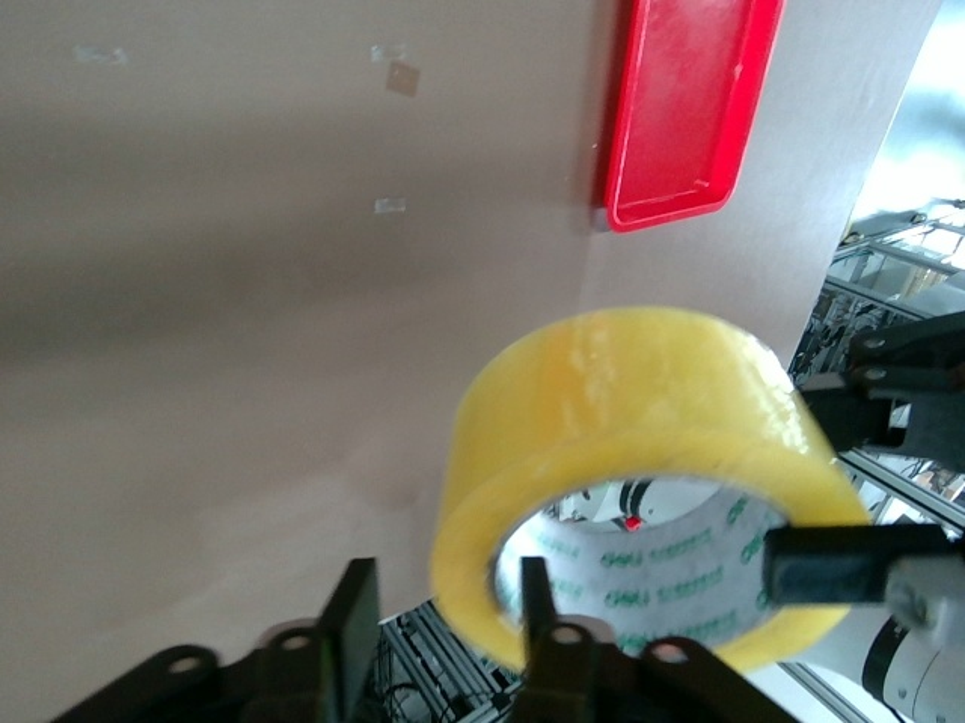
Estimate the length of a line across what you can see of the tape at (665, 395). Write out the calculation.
Physical size ≈ 12.5 cm
Edges: (446, 487), (853, 489)
Size in pixels = √((853 − 446)² + (489 − 487)²) = 407 px
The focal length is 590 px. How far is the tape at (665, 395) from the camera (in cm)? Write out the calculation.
Depth = focal length × physical size ÷ size in pixels = 590 × 12.5 ÷ 407 = 18.1 cm
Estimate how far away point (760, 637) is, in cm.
20.7
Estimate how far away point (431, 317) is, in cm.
67.0
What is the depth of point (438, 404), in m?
0.741
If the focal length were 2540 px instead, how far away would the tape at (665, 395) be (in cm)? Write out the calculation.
Depth = focal length × physical size ÷ size in pixels = 2540 × 12.5 ÷ 407 = 78.0 cm
